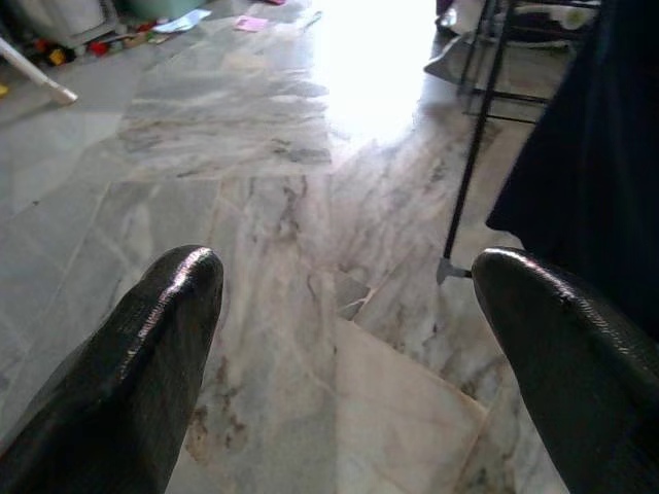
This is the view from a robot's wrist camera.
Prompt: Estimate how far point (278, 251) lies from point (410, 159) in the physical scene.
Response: about 491 mm

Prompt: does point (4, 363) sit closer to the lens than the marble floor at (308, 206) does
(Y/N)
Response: Y

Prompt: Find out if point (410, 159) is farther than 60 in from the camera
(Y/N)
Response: N

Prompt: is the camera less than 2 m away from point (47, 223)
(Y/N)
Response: Y

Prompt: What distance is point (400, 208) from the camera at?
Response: about 1076 mm

